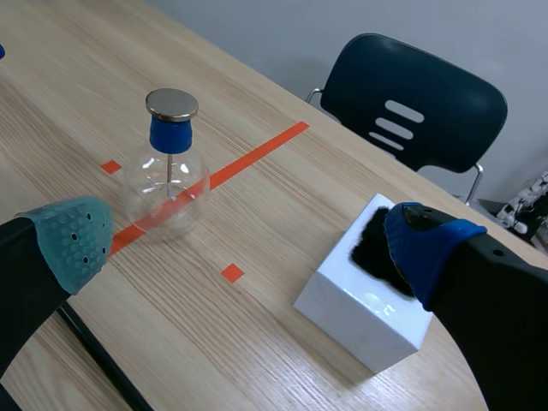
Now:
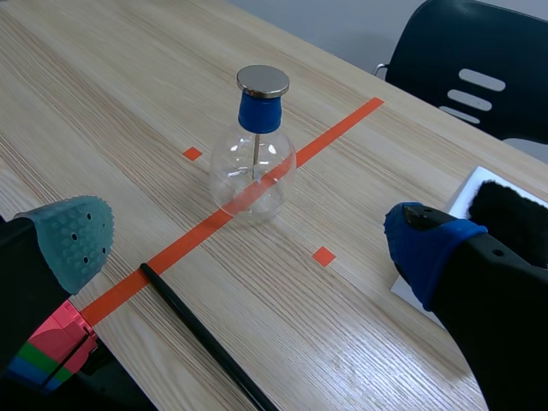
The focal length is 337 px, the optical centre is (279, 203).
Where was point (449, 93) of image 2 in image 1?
[376, 121]
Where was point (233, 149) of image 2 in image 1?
[145, 166]
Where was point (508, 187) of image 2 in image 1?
hidden
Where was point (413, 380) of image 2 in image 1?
[303, 391]
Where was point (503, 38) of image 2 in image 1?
[421, 76]
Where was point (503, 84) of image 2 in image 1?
[422, 116]
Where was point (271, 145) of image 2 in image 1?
[183, 165]
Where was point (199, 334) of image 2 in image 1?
[93, 350]
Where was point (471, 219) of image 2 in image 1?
[363, 242]
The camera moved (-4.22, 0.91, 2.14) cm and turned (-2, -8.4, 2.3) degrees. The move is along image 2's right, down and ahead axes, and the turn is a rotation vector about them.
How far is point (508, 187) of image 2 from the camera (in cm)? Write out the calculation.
In image 1: hidden, so can't triangulate
Estimated depth: about 33.6 cm
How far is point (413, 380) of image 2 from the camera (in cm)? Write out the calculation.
In image 1: (303, 391)
Lens distortion: small
Without the rotation = (303, 391) rotated by (2, 8.4, -2.3) degrees = (360, 378)
Shift in x = 360 - 413 = -53 px
Pixels from centre = 360 - 279 = 81 px
Depth = (focal length * move right - pixels from centre * move ahead) / shift = (337 * (-4.22) - 81 * 2.14) / (-53) = (-1422.14 - 173.34) / (-53) = -1595.48 / (-53) = 30.1 cm
